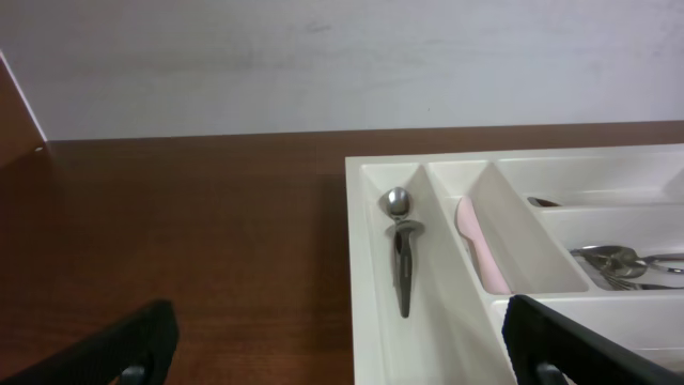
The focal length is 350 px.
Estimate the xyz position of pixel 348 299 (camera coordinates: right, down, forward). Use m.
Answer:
(0.005, 0.094, 0.306)

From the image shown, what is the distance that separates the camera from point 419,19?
1.755 feet

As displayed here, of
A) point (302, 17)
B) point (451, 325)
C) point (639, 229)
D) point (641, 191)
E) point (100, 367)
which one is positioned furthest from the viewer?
point (302, 17)

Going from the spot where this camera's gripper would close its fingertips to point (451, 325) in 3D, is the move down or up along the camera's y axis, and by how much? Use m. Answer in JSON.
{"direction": "down", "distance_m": 0.071}

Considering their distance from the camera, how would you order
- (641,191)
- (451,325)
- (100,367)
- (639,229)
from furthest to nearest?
(641,191) > (639,229) > (451,325) > (100,367)

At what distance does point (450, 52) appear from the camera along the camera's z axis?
0.558 metres

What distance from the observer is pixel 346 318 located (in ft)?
0.956

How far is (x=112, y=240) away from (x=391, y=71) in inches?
18.28

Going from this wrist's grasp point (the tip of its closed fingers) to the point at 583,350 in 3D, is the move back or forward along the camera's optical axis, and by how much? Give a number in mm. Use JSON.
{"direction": "back", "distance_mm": 29}

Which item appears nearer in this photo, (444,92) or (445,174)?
(445,174)

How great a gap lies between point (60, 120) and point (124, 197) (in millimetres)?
298

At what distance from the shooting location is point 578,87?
1.907 feet

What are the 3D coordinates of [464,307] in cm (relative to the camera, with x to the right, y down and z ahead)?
(9.2, 8.6, 26.1)

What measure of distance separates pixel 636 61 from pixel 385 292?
590 mm

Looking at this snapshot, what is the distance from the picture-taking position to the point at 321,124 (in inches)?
24.41

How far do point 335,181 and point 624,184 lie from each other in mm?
360

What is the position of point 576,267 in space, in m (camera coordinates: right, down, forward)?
(0.180, 0.058, 0.266)

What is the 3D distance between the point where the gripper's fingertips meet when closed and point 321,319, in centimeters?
21.0

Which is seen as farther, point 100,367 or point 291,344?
point 291,344

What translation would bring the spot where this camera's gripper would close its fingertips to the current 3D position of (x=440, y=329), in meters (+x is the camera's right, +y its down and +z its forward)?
(0.079, 0.075, 0.179)

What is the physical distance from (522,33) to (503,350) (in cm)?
51.3

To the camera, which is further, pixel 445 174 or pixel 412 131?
pixel 412 131

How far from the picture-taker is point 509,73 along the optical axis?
1.877 feet

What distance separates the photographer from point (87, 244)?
1.269 ft

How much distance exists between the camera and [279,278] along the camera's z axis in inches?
13.10

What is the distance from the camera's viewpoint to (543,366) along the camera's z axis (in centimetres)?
8.2

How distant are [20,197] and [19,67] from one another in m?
0.255
